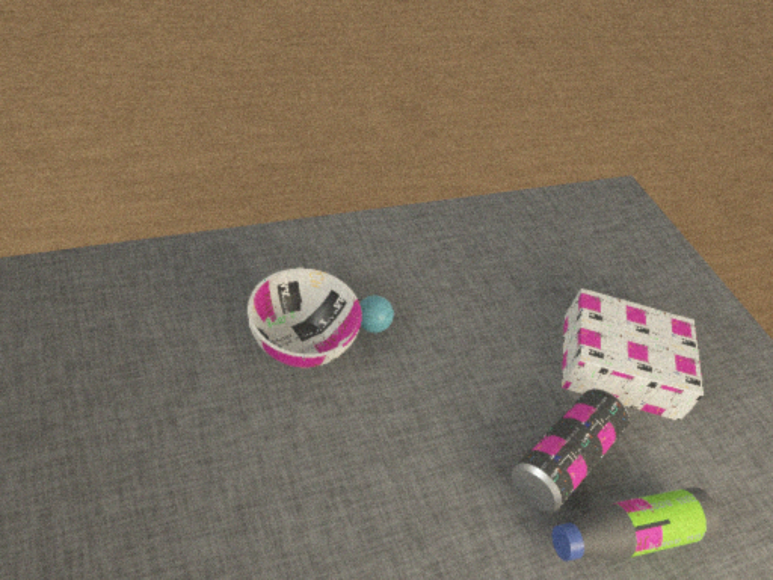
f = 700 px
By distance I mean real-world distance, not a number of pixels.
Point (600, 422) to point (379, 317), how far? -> 0.240 metres
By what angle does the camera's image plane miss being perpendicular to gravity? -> 42°
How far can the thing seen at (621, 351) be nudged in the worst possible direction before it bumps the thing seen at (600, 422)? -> 0.019 metres
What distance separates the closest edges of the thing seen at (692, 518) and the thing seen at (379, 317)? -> 0.256 metres
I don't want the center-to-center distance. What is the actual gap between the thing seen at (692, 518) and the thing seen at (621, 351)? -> 0.096 metres
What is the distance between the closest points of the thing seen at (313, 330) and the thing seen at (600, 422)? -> 0.191 metres
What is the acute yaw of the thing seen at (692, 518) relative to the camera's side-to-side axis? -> 15°
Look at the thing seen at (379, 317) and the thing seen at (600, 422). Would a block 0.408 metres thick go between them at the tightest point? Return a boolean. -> false
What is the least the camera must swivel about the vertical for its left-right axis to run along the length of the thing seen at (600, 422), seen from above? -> 46°
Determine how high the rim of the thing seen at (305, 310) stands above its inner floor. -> 0.050 metres
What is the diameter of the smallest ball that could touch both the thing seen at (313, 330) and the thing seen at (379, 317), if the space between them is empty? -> 0.016 metres
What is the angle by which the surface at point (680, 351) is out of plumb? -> 90°
